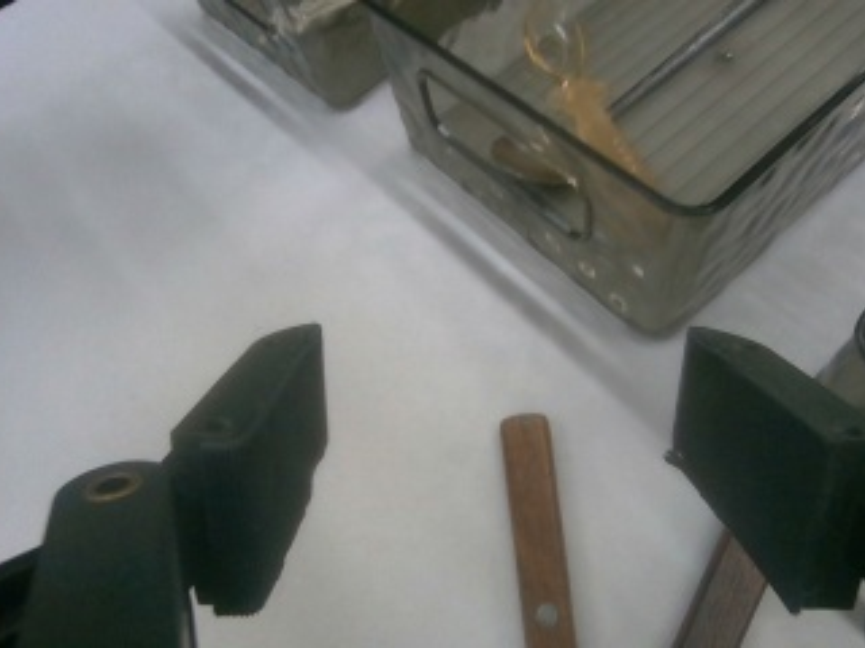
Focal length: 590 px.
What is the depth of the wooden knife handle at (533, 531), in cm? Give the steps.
Real size ≈ 1.4 cm
Opposite edges: (514, 534), (560, 529)
Size in the image = sqrt((560 - 514)^2 + (534 - 529)^2) = 46 px
Distance = focal length * real size / size in the image = 590 * 1.4 / 46 = 18.0 cm
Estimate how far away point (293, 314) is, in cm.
24.3
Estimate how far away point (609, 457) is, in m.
0.20
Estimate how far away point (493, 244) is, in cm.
24.2
